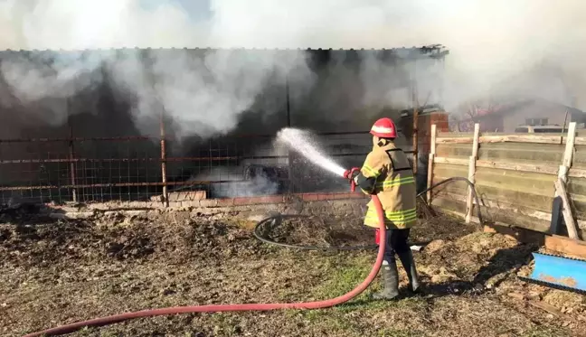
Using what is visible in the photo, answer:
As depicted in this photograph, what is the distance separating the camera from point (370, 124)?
37.9ft

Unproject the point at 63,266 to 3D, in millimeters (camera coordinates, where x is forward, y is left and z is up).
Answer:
(5598, 2970, -1277)

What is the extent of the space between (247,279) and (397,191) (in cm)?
205

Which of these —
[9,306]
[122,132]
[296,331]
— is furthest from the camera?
[122,132]

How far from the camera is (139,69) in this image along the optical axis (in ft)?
27.7

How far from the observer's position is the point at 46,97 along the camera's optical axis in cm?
934

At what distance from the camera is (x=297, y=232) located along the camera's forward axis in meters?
6.91

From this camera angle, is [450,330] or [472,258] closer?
[450,330]

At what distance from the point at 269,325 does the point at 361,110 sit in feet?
27.2

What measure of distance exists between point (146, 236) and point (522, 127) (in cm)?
1630

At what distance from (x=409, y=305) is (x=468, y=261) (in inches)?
65.4

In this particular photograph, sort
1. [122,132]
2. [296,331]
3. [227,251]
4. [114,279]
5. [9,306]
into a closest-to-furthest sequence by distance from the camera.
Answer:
[296,331]
[9,306]
[114,279]
[227,251]
[122,132]

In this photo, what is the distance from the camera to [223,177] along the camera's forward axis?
1027 centimetres

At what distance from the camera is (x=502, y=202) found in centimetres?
695

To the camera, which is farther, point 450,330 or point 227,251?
point 227,251

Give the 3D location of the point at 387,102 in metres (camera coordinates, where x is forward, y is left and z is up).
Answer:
(10.58, -2.31, 1.62)

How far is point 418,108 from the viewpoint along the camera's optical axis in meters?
8.94

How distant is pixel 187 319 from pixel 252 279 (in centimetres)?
122

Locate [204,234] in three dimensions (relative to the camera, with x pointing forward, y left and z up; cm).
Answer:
(684, 140, -105)

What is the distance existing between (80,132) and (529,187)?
32.8ft

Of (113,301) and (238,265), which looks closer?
(113,301)

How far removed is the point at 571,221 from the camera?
5543 mm

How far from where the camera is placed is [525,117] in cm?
2833
